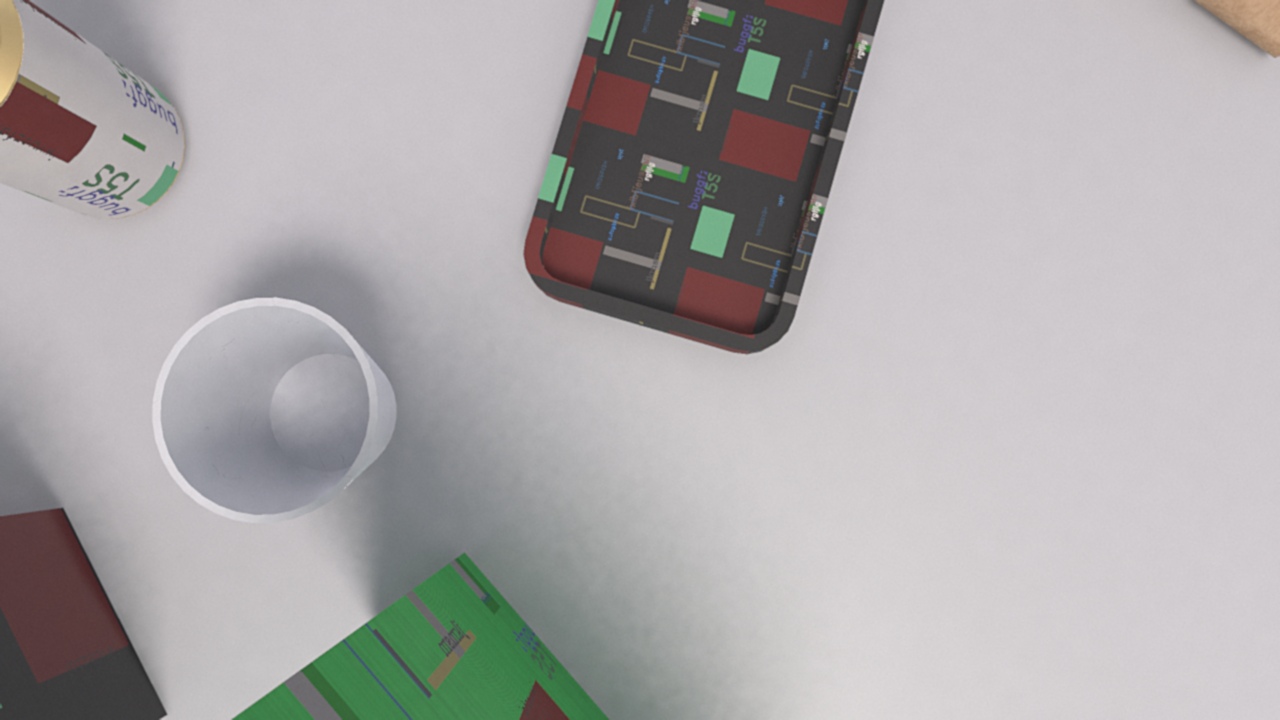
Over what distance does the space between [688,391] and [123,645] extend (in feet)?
0.882

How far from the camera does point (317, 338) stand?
1.307 ft

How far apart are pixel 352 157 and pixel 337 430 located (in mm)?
124

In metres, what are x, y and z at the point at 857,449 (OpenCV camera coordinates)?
(0.097, 0.040, 0.426)

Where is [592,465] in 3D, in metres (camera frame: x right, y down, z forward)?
(-0.021, 0.047, 0.425)

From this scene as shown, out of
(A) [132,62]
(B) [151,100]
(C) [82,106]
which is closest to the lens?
(C) [82,106]

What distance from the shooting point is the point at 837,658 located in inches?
16.50

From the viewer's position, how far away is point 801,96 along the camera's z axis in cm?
43.4

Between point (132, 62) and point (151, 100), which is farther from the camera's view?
point (132, 62)

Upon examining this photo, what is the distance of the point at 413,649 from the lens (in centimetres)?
28.5

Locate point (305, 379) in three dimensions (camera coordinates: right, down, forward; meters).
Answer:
(-0.149, 0.009, 0.424)

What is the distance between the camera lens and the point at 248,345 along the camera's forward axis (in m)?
0.384

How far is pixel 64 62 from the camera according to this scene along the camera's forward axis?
0.341m

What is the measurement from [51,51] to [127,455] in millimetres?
178

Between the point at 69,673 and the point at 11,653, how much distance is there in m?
0.029

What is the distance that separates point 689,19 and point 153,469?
0.315 meters

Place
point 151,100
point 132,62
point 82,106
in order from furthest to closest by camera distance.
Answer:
point 132,62 > point 151,100 > point 82,106

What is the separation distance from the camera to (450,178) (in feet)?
1.424

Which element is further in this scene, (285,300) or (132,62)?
(132,62)

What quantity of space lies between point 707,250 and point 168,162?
24.1 cm

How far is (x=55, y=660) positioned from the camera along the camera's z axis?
1.209 ft

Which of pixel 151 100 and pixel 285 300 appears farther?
pixel 151 100

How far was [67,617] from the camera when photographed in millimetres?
388
